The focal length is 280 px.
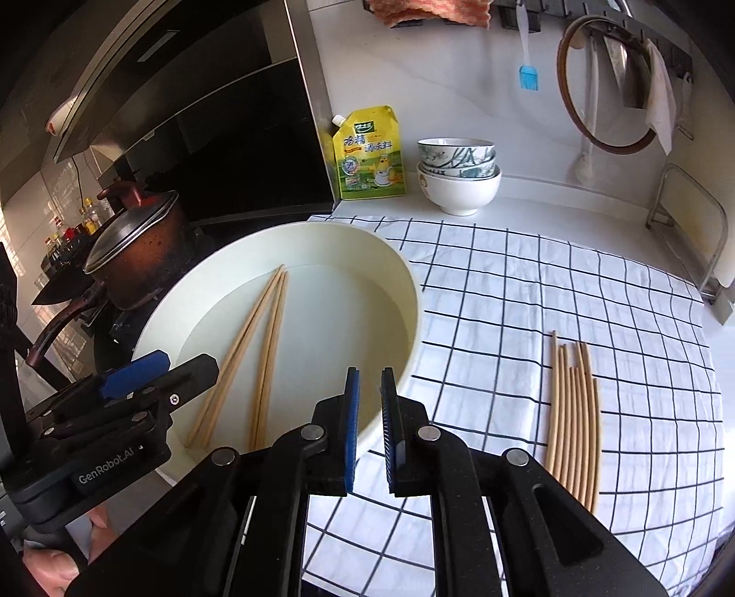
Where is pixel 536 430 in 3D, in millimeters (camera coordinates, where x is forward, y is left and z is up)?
(192, -141, -99)

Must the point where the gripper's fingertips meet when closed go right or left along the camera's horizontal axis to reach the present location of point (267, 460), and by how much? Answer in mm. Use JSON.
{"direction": "left", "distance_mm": 28}

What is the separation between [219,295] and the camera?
0.326 m

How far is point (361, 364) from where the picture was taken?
0.789 ft

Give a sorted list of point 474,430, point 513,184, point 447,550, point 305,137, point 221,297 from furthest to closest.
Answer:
point 513,184 → point 305,137 → point 221,297 → point 474,430 → point 447,550

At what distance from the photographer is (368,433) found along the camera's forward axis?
0.143 m

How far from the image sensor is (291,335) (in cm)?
27.2

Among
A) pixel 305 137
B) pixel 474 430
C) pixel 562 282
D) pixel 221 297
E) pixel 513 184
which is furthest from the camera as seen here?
pixel 513 184

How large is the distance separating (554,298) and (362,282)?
0.227 metres

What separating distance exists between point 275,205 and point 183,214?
21.4 centimetres

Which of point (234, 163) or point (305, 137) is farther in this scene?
point (234, 163)

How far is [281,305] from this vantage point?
298mm

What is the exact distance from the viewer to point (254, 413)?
21.6 cm

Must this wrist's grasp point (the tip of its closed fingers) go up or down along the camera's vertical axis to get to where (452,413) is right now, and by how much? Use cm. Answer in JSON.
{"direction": "down", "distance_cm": 4.7}

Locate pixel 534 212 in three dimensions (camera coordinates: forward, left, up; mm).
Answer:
(406, -287, 174)

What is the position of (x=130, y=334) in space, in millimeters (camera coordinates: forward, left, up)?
(314, 362, -31)

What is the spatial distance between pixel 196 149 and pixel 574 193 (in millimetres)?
765

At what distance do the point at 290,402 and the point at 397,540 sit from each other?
14.3 centimetres

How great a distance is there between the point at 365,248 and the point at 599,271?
0.312 metres

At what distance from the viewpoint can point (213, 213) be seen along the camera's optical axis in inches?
22.50

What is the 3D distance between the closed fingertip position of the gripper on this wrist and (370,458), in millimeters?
109

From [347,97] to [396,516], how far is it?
0.589 m

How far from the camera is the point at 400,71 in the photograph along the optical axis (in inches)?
13.47

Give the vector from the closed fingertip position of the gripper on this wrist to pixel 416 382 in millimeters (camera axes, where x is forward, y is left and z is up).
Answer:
(117, -42, -25)

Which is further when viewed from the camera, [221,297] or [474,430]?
[221,297]

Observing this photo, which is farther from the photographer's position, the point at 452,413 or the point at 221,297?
the point at 221,297

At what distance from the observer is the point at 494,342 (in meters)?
0.257
